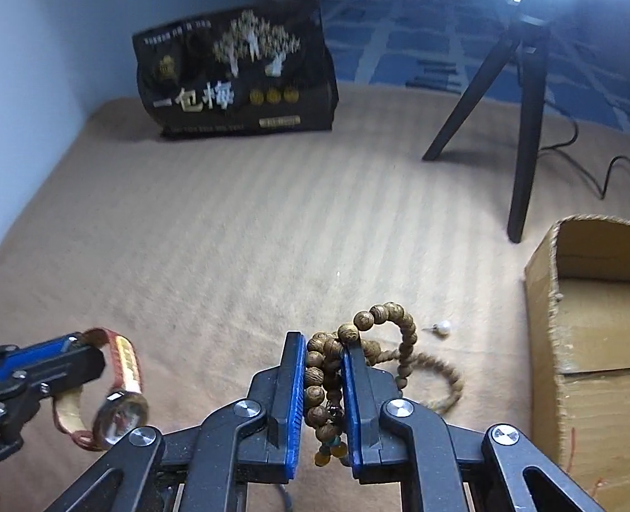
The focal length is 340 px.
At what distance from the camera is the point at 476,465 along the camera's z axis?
6.0cm

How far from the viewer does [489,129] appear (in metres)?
0.326

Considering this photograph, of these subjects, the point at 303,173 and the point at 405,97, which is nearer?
the point at 303,173

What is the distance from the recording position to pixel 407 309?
0.743ft

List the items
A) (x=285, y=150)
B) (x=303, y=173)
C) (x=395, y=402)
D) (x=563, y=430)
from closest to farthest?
(x=395, y=402) < (x=563, y=430) < (x=303, y=173) < (x=285, y=150)

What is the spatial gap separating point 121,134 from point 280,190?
1.048ft

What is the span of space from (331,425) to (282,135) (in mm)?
326

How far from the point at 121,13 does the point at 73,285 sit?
21.27 inches

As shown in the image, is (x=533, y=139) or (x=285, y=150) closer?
(x=533, y=139)

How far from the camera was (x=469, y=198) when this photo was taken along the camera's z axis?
275 millimetres

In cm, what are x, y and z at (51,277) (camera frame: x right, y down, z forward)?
(-29.3, 2.4, 29.8)

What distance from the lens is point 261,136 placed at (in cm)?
37.1

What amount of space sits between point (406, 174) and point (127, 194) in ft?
1.001

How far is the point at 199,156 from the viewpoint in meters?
0.367

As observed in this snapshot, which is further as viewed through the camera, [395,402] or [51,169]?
[51,169]

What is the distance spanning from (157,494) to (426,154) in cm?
33.1

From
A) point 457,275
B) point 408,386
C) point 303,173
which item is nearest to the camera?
point 408,386

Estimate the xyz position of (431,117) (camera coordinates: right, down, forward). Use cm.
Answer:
(13.0, -15.5, 34.6)

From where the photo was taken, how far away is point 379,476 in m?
0.065

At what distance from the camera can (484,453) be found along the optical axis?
0.201 feet

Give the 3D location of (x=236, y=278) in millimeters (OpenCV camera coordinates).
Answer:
(-61, 17, 262)

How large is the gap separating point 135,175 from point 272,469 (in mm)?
398

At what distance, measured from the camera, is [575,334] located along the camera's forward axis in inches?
7.10
